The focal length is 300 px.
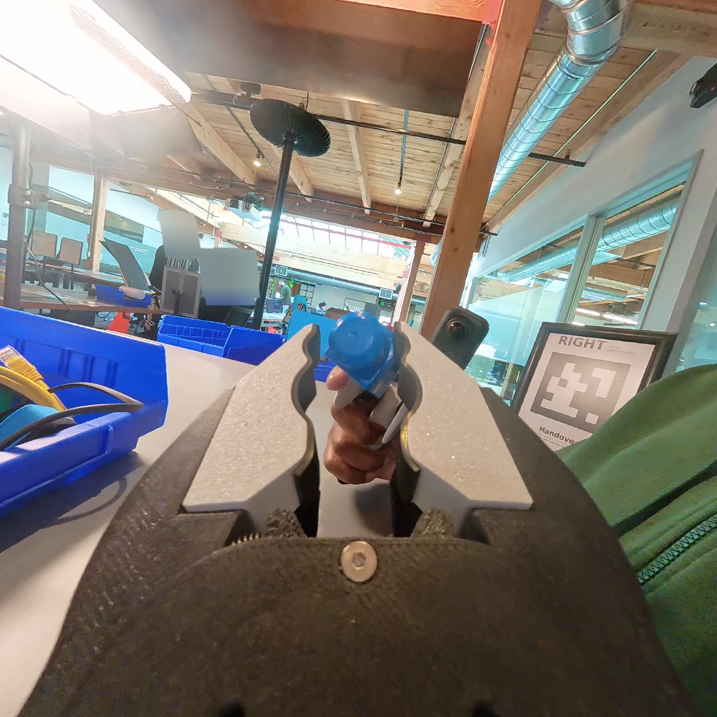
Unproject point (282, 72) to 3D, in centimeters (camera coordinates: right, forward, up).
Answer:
(-49.4, 194.7, 185.2)

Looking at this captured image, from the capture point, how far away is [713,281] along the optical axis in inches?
62.35

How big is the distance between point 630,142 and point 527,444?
3.517m

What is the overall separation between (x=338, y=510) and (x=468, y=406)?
22.4 cm

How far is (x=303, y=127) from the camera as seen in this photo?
4.782 feet

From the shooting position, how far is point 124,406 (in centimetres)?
21.5

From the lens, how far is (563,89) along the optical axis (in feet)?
5.841

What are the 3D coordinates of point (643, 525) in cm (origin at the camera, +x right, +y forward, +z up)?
(19.0, 20.1, -11.2)

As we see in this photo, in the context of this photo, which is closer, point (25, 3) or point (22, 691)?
point (22, 691)

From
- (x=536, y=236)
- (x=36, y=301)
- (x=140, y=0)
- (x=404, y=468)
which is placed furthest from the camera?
(x=536, y=236)

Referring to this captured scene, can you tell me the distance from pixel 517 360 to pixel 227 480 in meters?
4.181

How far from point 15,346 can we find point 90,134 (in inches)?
23.60

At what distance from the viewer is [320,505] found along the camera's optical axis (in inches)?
10.59

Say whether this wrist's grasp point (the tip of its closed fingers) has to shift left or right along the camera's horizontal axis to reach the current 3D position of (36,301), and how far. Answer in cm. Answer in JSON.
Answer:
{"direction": "left", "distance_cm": 166.8}

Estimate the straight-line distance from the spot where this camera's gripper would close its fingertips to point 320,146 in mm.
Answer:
1815

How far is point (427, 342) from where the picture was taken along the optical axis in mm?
117

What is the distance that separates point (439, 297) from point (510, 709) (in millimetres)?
1825

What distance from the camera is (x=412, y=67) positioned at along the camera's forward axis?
1.854 meters

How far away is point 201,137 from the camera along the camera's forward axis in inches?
173.90

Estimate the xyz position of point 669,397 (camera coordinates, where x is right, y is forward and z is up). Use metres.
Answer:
(0.282, 0.273, -0.036)

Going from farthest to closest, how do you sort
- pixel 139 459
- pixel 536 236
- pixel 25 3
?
pixel 536 236 > pixel 25 3 > pixel 139 459

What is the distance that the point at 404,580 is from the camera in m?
0.048

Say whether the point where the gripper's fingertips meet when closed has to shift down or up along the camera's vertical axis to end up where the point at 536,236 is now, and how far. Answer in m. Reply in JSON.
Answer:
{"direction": "up", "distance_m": 1.486}

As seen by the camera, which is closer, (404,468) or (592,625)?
(592,625)

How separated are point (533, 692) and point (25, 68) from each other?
0.938 m

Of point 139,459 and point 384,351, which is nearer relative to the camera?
point 384,351

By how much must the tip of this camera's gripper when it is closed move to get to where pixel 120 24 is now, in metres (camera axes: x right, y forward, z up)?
(-0.335, 0.271, 0.454)
